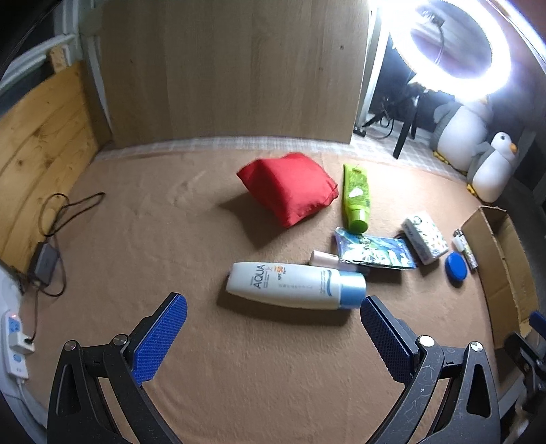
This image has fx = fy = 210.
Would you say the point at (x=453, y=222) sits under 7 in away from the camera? no
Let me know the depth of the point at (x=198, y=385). 163 mm
